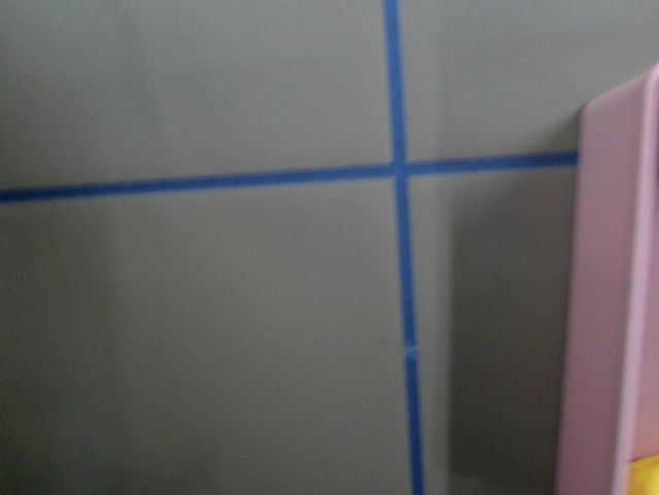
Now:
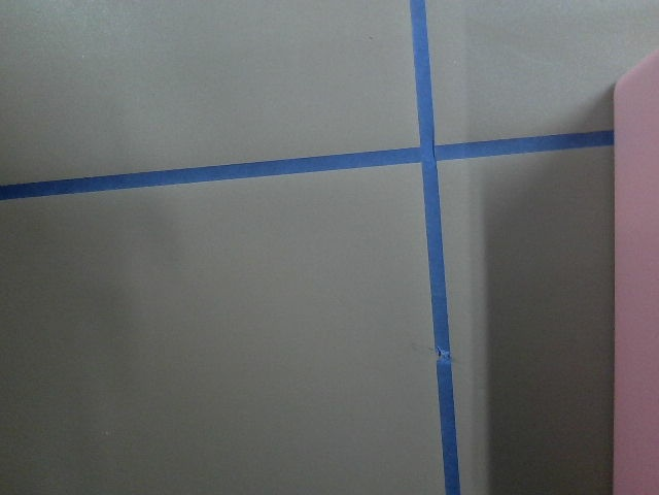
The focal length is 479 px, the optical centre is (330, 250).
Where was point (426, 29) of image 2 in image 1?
[402, 49]
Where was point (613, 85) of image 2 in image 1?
[581, 107]
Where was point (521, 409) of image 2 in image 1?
[478, 400]
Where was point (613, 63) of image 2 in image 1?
[582, 85]
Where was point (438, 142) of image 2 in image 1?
[410, 158]
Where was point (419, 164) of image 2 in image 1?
[393, 178]
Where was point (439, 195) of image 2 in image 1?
[410, 208]
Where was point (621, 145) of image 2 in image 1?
[585, 166]
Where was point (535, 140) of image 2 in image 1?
[502, 159]
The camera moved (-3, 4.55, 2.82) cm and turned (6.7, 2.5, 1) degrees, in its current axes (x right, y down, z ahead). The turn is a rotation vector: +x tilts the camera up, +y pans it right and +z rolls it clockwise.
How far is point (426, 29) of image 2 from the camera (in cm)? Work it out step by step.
In image 1: (402, 49)
Lens distortion: small
Corrected for the turn = (402, 49) rotated by (-6.7, -2.5, -1) degrees = (375, 112)
Parallax in y = 112 − 29 = 83 px
Pixels from centre = 112 − 250 = -138 px
Depth = (focal length × move down − pixels from centre × move ahead) ÷ parallax = (479 × 4.55 − (-138) × 2.82) ÷ 83 = (2179.45 − (-389.16)) ÷ 83 = 2568.61 ÷ 83 = 30.9 cm
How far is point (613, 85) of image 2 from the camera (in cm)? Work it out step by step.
In image 1: (581, 107)
Lens distortion: small
Corrected for the turn = (581, 107) rotated by (-6.7, -2.5, -1) degrees = (547, 165)
Parallax in y = 165 − 85 = 80 px
Pixels from centre = 165 − 250 = -85 px
Depth = (focal length × move down − pixels from centre × move ahead) ÷ parallax = (479 × 4.55 − (-85) × 2.82) ÷ 80 = (2179.45 − (-239.7)) ÷ 80 = 2419.15 ÷ 80 = 30.2 cm
